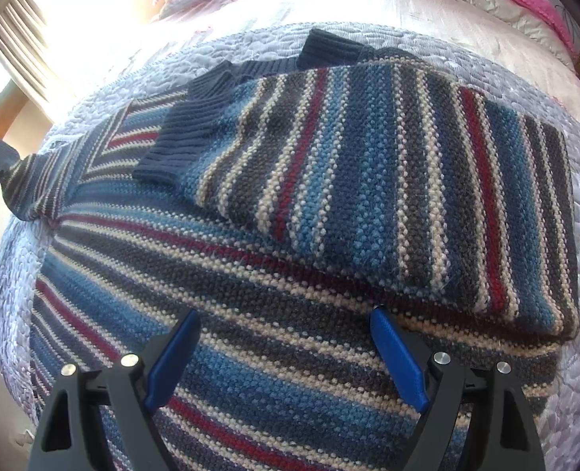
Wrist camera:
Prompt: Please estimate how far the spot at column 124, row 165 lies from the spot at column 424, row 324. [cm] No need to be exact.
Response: Approx. 28 centimetres.

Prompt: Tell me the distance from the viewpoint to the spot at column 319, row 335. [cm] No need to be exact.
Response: Approx. 11 centimetres.

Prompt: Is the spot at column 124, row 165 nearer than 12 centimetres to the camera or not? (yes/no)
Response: No.

